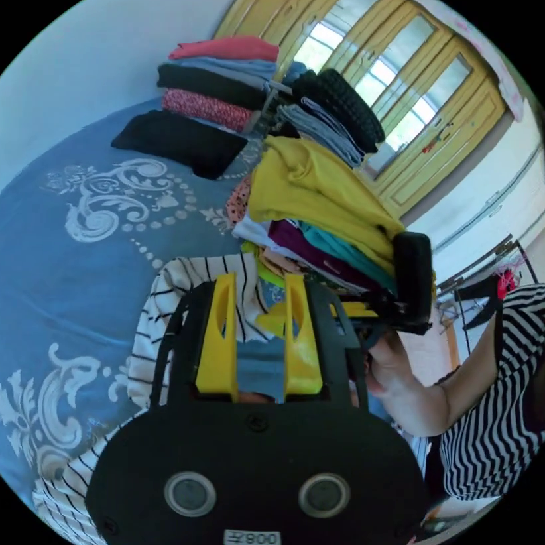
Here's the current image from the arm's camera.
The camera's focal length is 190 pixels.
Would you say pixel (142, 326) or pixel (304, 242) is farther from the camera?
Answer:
pixel (304, 242)
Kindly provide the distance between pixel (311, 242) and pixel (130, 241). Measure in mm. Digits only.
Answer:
342
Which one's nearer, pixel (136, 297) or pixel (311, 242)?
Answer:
pixel (136, 297)
